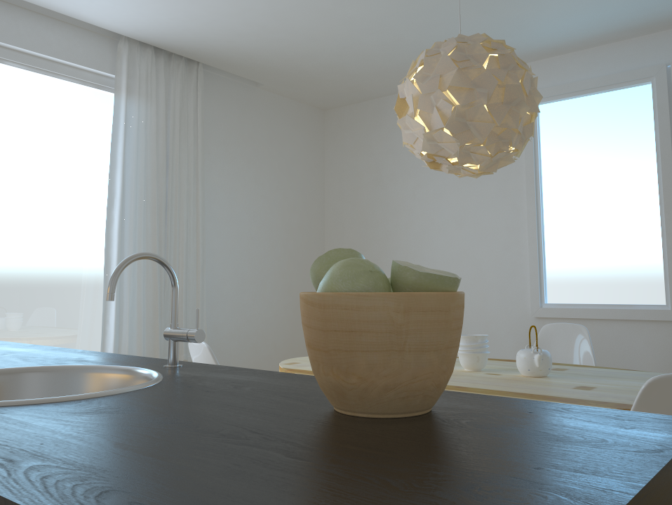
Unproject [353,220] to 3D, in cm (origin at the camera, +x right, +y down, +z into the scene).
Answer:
(15, -27, 532)

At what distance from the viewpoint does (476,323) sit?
4.56m

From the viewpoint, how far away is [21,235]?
3.58 metres

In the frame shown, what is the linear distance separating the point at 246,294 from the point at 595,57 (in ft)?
9.83

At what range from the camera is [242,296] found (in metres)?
4.74

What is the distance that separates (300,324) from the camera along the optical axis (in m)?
5.23

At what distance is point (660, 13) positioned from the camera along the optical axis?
3568 millimetres

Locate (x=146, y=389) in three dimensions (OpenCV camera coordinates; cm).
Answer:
(-28, 20, 93)

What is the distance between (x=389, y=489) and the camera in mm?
464

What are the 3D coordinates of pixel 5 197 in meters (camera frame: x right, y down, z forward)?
(-1.86, -0.31, 3.51)

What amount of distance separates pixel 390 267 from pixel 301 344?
0.99 meters

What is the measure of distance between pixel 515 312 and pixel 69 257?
296 cm

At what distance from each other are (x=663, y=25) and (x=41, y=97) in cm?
382

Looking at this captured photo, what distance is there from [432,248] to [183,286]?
190 centimetres

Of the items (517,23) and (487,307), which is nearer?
(517,23)

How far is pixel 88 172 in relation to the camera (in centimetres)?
389

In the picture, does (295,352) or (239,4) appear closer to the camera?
(239,4)

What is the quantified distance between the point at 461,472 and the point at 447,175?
4386 mm

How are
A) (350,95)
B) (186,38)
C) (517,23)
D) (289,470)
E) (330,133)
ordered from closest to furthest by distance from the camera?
(289,470)
(517,23)
(186,38)
(350,95)
(330,133)

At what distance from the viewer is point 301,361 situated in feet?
10.6

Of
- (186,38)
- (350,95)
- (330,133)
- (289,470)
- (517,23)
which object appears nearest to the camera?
(289,470)

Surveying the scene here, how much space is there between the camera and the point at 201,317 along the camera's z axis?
4329 mm

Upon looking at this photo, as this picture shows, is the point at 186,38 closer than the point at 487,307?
Yes
